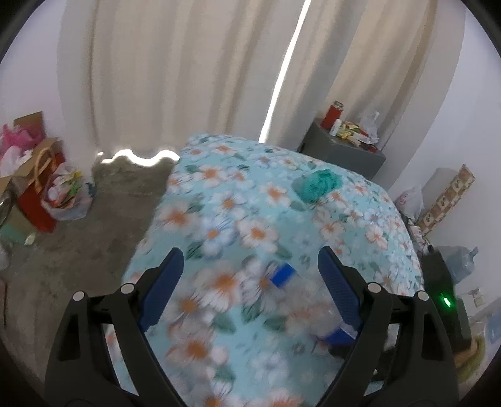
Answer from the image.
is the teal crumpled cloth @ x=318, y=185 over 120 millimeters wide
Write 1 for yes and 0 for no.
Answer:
0
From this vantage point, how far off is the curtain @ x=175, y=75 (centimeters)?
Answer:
85 centimeters.
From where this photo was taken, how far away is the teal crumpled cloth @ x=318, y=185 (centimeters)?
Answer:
36 centimeters.
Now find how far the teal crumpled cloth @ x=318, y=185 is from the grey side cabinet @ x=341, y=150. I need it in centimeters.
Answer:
77 centimeters.
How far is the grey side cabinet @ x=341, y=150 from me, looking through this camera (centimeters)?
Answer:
98 centimeters.
